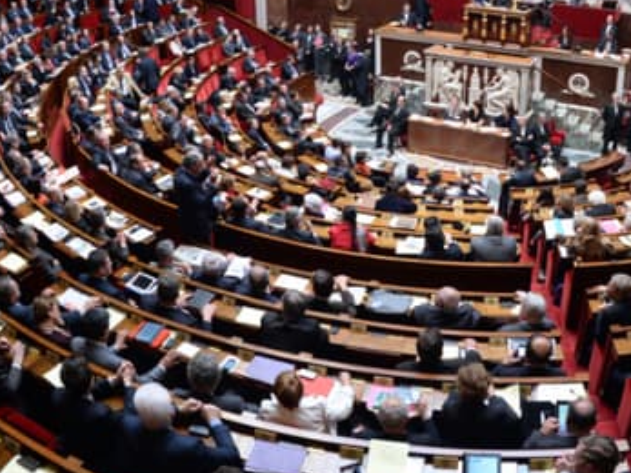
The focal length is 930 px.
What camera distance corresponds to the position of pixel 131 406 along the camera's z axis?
6103 mm

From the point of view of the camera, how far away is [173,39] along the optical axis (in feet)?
72.9

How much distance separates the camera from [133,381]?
662cm

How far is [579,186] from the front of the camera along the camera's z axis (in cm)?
1362

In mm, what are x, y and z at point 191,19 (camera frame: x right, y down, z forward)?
(-3185, -5678, 24547)

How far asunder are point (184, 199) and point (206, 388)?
14.8 feet

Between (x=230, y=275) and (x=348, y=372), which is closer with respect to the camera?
(x=348, y=372)

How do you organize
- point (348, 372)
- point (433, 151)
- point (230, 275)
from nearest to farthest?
point (348, 372)
point (230, 275)
point (433, 151)

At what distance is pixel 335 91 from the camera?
25651 mm

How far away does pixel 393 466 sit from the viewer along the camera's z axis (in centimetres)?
577

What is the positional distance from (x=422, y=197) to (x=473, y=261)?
330 cm

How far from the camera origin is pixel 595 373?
8.11 metres

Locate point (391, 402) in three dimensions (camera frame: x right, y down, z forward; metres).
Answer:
(0.51, 1.08, 6.13)

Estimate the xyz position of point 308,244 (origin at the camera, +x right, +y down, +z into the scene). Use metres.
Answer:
(-0.06, 0.08, 10.15)

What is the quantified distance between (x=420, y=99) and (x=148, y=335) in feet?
56.4

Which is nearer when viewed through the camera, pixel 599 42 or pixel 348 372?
pixel 348 372

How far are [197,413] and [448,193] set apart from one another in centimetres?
774

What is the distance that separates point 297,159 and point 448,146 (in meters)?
5.08

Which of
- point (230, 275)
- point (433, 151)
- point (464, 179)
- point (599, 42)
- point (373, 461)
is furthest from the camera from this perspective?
point (599, 42)

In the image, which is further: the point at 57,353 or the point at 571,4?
the point at 571,4

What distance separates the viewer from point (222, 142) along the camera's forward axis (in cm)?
1582

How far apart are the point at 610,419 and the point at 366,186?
7428mm

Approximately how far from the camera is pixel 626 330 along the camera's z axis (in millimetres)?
7805
